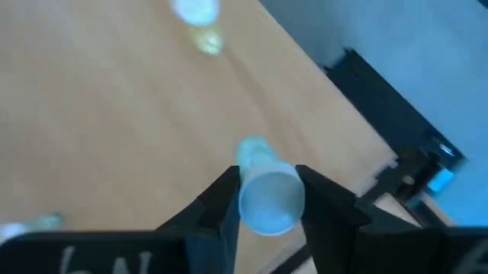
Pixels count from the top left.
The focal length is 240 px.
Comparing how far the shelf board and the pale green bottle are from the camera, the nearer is the pale green bottle.
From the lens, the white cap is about 8 cm away.
